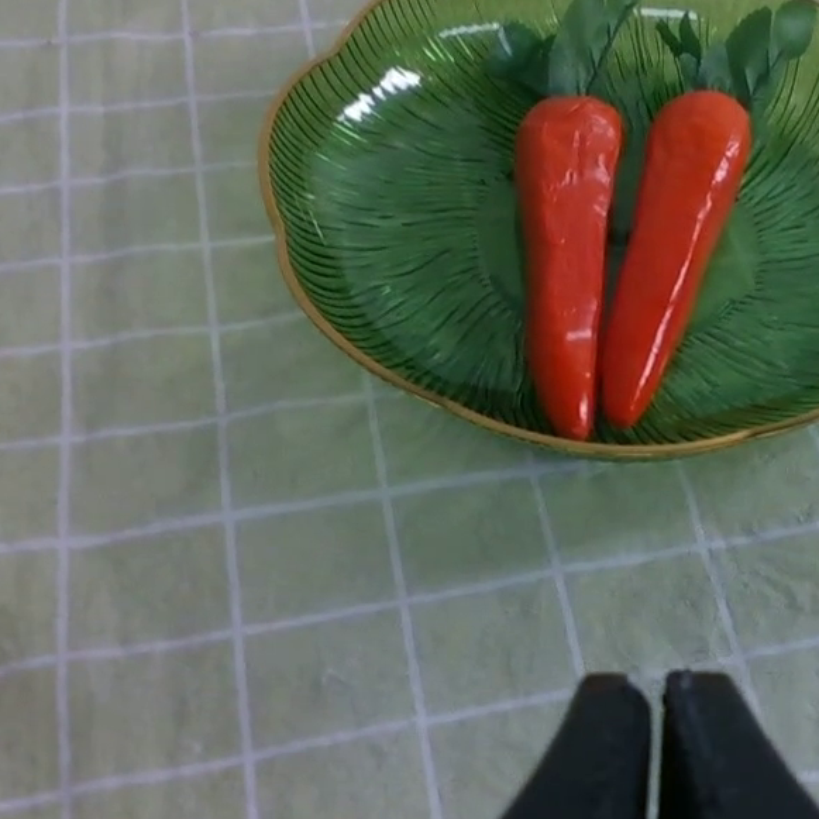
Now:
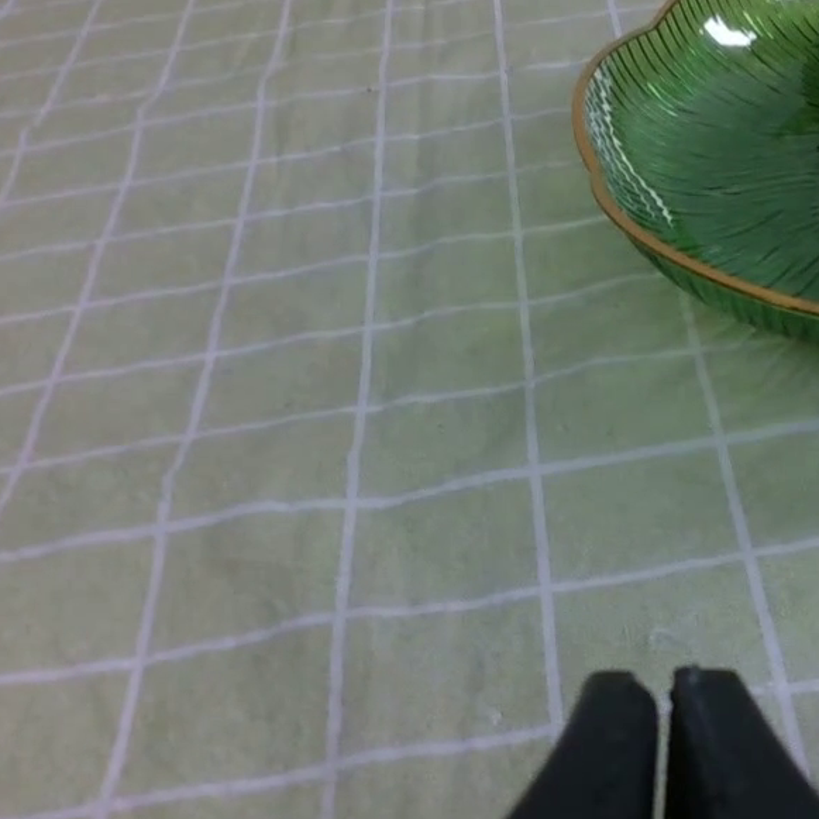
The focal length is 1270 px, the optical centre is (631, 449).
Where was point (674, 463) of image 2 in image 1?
[345, 512]
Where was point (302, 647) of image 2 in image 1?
[31, 686]
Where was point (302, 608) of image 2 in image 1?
[27, 649]
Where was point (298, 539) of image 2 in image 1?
[18, 577]
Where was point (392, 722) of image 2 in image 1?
[114, 753]
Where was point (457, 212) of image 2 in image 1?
[147, 214]
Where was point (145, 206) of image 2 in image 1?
out of view
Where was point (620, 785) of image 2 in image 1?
on the gripper
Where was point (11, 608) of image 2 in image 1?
out of view
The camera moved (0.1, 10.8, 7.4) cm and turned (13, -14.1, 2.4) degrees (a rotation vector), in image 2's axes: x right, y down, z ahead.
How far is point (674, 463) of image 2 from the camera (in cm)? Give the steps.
Same point in image 1: (345, 512)
Lens distortion: small
Without the rotation = (345, 512) rotated by (-13, 14.1, -2.4) degrees = (668, 811)
Disparity in y = 811 − 463 = 348 px
Pixels from centre = 811 − 449 = 362 px
Depth = (focal length × move down − pixels from centre × move ahead) ÷ disparity = (1270 × 10.8 − 362 × 7.4) ÷ 348 = (13716 − 2678.8) ÷ 348 = 11037.2 ÷ 348 = 31.7 cm
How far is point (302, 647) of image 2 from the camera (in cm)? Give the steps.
Same point in image 1: (31, 686)
Lens distortion: small
Without the rotation = (31, 686) rotated by (-13, 14.1, -2.4) degrees = (369, 990)
Disparity in y = 990 − 647 = 343 px
Pixels from centre = 990 − 449 = 541 px
Depth = (focal length × move down − pixels from centre × move ahead) ÷ disparity = (1270 × 10.8 − 541 × 7.4) ÷ 343 = (13716 − 4003.4) ÷ 343 = 9712.6 ÷ 343 = 28.3 cm
